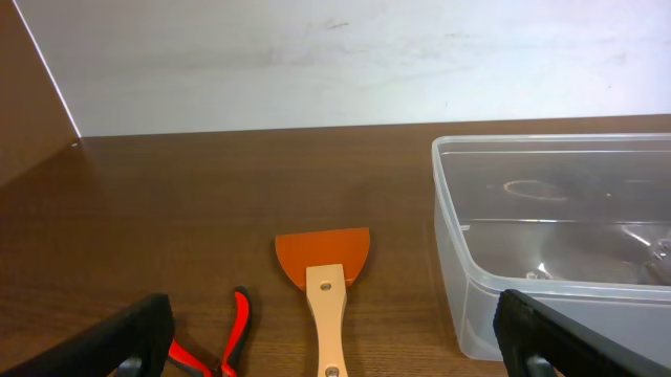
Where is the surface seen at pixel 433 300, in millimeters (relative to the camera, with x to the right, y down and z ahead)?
(84, 96, 295)

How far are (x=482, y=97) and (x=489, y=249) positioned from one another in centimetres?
33.9

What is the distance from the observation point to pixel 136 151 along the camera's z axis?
603mm

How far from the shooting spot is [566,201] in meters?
0.342

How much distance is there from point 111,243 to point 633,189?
0.556 m

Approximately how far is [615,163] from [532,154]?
7.8cm

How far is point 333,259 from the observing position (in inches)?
12.82

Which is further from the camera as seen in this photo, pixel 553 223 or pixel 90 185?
pixel 90 185

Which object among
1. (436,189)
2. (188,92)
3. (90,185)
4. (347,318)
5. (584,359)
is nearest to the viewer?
(584,359)

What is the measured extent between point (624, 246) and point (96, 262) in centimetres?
54.3

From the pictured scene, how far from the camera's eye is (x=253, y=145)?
58.8 centimetres

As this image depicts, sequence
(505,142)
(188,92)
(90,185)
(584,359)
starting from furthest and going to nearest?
(188,92) > (90,185) > (505,142) > (584,359)

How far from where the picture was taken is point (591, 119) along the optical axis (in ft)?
1.872

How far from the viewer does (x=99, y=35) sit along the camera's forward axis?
0.567m

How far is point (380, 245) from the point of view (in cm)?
35.7

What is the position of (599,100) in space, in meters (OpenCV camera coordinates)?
(0.442, -0.150, 0.567)

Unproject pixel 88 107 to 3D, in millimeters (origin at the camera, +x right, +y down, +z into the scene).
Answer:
(-471, -156, 640)

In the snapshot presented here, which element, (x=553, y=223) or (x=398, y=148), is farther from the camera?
(x=398, y=148)

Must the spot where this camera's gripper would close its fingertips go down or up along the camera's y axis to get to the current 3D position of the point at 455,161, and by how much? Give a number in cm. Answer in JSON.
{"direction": "up", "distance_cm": 6.0}

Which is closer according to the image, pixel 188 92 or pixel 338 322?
pixel 338 322

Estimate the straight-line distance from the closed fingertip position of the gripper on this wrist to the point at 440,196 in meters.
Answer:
0.173

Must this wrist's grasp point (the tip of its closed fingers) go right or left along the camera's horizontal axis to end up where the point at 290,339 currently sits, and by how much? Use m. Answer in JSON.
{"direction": "left", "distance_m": 0.036}

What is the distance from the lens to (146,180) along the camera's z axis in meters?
0.512

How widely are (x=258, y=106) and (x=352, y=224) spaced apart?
33.7 cm

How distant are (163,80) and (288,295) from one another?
1.605ft

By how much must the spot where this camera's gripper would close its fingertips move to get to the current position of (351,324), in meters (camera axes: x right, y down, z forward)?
(0.014, 0.078, 0.186)

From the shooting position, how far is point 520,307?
8.4 cm
